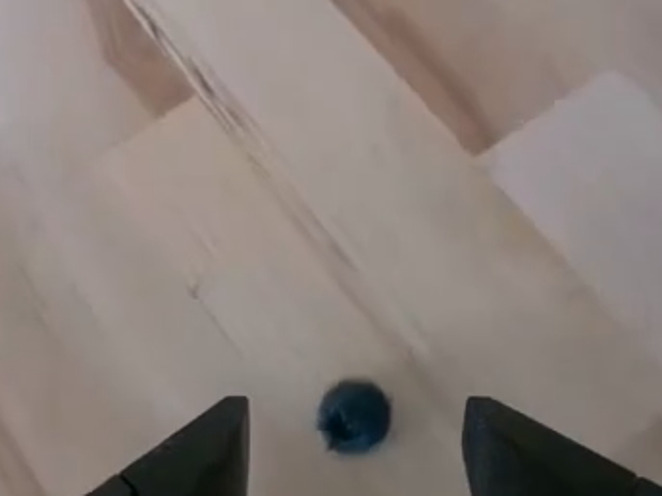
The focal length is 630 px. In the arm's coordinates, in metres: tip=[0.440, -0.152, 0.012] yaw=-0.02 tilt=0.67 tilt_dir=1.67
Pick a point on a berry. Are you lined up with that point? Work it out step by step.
Berry: pixel (355, 416)
Going straight down, the gripper lands at: (371, 444)
Gap right in the image ≈ -0.003 m
Gap up in the image ≈ 0.006 m
Image right, in the arm's axes = (cos(yaw), sin(yaw)) = (cos(-0.02), sin(-0.02)) = (1.000, -0.020)
Image up, in the arm's axes = (-sin(yaw), cos(yaw)) = (0.020, 1.000)
Move = gap right × image right + gap up × image up = -0.003 × (1.000, -0.020) + 0.006 × (0.020, 1.000) = (-0.003, 0.006) m
New position = tip + move = (0.440, -0.152) + (-0.003, 0.006) = (0.437, -0.146) m
Length of the move = √((-0.003)² + 0.006²) = 0.007 m
Lined up (within 0.02 m)? 0.007 < 0.02, so yes
